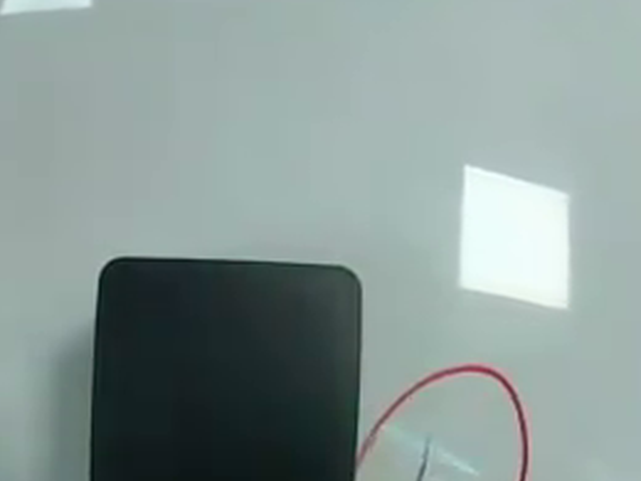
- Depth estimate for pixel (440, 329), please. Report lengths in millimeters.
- 131 millimeters
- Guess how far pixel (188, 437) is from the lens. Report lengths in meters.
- 0.082 meters
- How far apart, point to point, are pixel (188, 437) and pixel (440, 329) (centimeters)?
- 7.4 centimeters
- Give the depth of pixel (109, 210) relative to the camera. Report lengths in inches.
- 5.1 inches
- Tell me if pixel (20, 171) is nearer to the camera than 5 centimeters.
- nope
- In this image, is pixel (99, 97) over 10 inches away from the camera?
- nope
